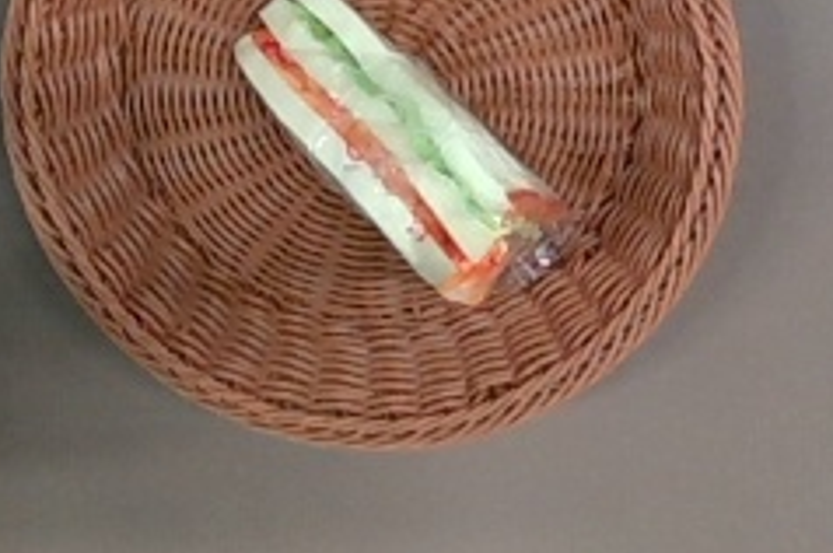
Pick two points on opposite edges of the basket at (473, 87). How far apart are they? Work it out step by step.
True size ≈ 28.9 cm
Edge pixels: (5, 87), (740, 87)
Apparent size = 740 - 5 = 735 px
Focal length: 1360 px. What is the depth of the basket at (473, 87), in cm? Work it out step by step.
Depth = focal length × true size / apparent size = 1360 × 28.9 / 735 = 53.5 cm
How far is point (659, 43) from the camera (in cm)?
55.4
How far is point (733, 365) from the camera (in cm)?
62.6
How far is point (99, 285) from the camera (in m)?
0.560
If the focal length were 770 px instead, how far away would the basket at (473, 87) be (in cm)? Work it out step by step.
Depth = focal length × true size / apparent size = 770 × 28.9 / 735 = 30.3 cm
